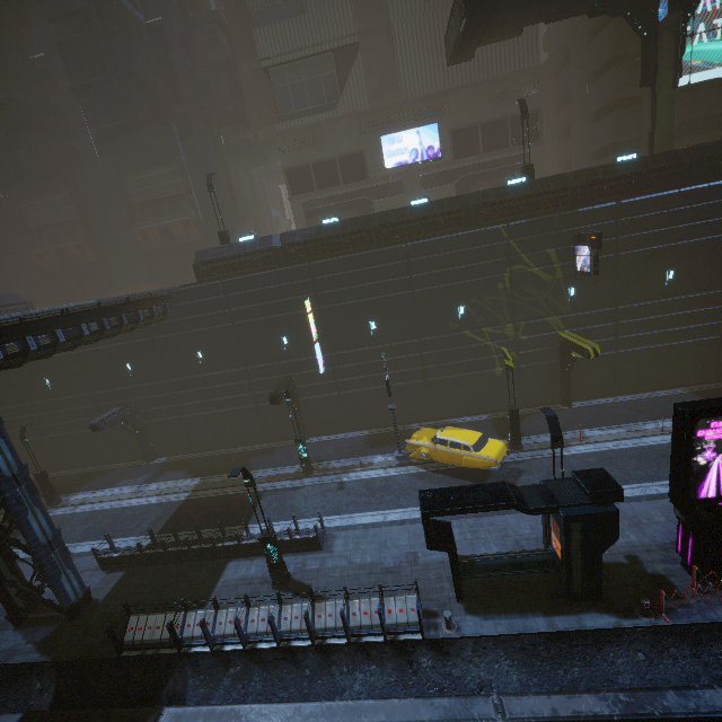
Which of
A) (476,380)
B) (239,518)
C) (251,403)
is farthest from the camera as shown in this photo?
(251,403)

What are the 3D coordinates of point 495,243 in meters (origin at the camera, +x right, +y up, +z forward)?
(8.00, 7.00, 21.42)

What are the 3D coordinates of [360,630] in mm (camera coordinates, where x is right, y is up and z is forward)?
(-19, -8833, 11852)

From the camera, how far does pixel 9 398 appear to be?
27375mm

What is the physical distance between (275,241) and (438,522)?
18.9 metres

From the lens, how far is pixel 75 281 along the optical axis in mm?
38719

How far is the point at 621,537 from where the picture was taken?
1352 centimetres

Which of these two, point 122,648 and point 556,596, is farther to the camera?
point 122,648

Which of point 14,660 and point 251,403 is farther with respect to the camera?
point 251,403

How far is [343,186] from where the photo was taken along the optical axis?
34.9 meters

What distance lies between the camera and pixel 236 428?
87.3 feet

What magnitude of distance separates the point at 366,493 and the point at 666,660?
12.1 m

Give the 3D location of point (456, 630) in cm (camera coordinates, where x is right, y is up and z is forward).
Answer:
(302, -854, 1145)

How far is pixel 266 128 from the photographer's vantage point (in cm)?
3672

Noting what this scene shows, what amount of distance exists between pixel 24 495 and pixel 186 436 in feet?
44.9

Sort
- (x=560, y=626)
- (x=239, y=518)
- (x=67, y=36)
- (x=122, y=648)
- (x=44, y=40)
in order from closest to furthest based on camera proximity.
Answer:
(x=560, y=626) < (x=122, y=648) < (x=239, y=518) < (x=67, y=36) < (x=44, y=40)

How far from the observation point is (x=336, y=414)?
1011 inches

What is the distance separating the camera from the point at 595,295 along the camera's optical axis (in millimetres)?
21984

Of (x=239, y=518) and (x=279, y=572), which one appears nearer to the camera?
(x=279, y=572)

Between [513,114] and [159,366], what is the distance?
36323 millimetres

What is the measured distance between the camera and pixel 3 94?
32469mm

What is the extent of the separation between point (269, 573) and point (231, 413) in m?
13.3

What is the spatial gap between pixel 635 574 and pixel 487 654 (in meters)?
5.70
